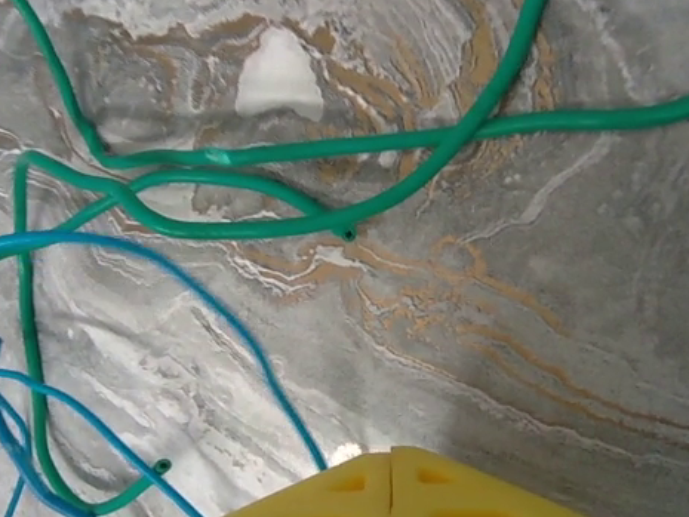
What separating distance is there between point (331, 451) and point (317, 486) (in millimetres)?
38

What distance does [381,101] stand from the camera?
104 mm

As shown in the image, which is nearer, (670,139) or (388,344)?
(670,139)

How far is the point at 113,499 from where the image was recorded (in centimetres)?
14.8

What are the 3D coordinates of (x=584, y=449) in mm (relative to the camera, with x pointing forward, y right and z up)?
(90, 39, -31)

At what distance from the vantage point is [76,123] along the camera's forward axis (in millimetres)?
143

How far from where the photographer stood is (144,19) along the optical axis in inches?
5.22

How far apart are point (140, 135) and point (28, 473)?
0.314 feet

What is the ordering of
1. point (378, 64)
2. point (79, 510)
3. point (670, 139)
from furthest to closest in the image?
point (79, 510) → point (378, 64) → point (670, 139)

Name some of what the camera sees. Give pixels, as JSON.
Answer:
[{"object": "blue cable", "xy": [131, 251]}, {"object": "green cable", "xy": [353, 142]}]

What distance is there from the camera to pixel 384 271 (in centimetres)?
10.6

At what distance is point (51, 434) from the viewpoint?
0.163 meters

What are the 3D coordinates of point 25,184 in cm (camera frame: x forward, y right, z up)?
(16.0, -8.5, 2.0)

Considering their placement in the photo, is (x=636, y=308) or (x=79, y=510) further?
(x=79, y=510)

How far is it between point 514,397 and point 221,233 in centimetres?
6.6

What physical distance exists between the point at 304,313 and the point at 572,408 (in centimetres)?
5.3

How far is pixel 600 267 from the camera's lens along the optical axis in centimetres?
8.7

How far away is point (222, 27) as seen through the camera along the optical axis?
121 millimetres
